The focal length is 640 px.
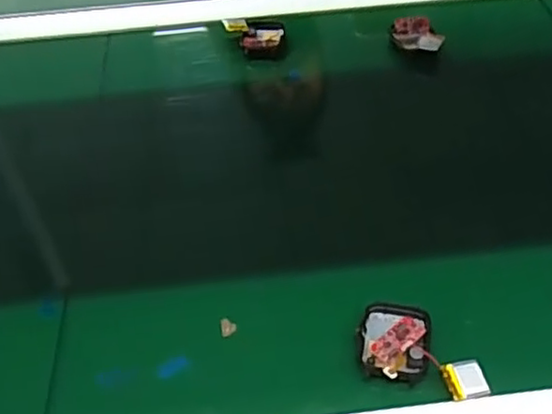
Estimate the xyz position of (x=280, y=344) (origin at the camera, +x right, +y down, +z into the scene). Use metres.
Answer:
(0.003, 0.076, 0.353)

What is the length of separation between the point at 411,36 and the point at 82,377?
37.6 cm

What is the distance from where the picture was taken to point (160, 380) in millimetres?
344

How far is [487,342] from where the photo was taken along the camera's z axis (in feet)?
1.63

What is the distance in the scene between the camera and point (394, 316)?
0.36 meters

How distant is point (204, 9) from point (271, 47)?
15.6cm

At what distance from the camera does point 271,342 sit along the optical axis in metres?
0.35

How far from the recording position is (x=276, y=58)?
1.807 ft

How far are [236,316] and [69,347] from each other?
0.309 feet

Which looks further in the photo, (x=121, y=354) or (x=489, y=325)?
(x=489, y=325)

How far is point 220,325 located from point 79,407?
8.5 centimetres

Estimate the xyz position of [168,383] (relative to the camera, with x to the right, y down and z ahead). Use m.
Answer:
(-0.057, 0.094, 0.343)

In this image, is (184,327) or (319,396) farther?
(184,327)

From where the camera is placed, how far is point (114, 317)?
0.37 metres

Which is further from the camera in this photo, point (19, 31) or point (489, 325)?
point (19, 31)

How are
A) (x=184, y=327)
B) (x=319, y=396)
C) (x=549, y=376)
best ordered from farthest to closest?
(x=549, y=376) > (x=184, y=327) > (x=319, y=396)

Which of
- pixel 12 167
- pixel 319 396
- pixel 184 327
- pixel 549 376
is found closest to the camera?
pixel 319 396

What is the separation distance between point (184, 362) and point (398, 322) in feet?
0.39

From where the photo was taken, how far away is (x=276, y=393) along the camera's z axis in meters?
0.33

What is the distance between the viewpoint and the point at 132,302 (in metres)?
0.38

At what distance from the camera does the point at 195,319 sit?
14.56 inches

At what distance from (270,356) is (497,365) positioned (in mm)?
228

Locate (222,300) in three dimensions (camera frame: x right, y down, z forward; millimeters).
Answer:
(-31, 55, 377)
